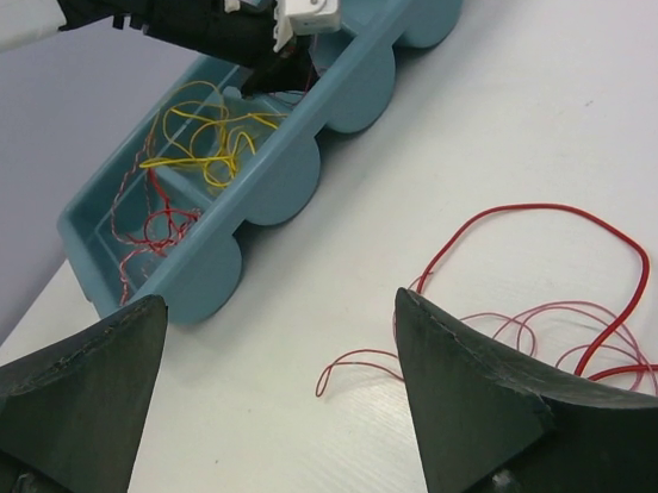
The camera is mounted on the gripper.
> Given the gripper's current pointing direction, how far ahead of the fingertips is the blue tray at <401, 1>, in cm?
The blue tray at <401, 1> is 34.4 cm ahead.
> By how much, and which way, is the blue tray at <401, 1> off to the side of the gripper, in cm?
I'd say 9.9 cm right.
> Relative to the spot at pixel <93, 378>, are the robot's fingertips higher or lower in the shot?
The robot's fingertips are higher in the shot.
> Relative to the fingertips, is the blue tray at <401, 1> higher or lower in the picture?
In the picture, the blue tray at <401, 1> appears higher than the fingertips.
